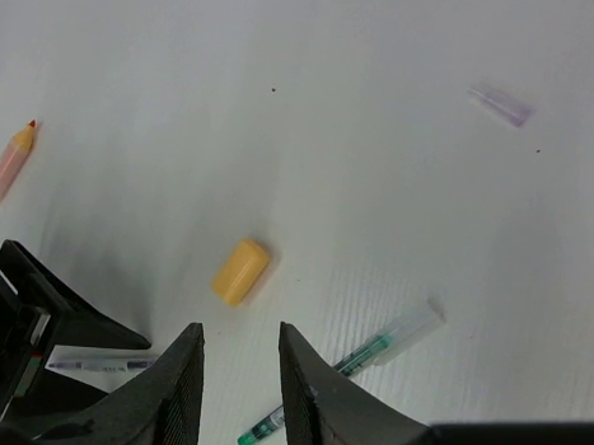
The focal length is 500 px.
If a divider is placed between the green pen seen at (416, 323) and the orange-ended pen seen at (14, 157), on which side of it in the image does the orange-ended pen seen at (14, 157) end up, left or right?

Left.

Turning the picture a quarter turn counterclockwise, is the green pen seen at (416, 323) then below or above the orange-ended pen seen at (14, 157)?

Above.

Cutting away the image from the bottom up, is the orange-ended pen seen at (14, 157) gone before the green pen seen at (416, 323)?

No.

